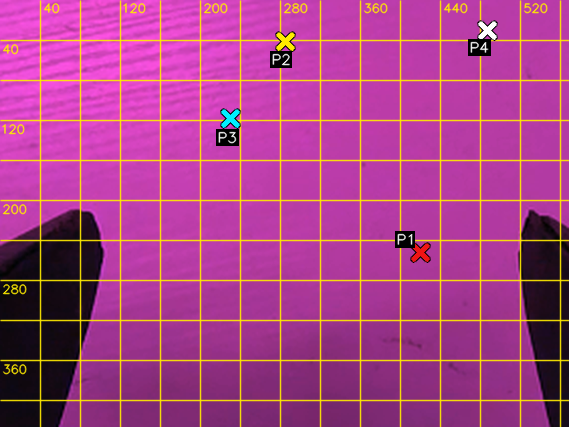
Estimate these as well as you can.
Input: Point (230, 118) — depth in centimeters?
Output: 28.2 centimetres from the camera.
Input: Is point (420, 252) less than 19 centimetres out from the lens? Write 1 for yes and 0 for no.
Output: 0
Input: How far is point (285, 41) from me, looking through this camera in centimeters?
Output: It's roughly 28.4 centimetres from the lens.
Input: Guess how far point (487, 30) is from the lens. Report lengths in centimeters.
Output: That's 29.6 centimetres.
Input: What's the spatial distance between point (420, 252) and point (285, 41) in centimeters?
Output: ~9.2 centimetres
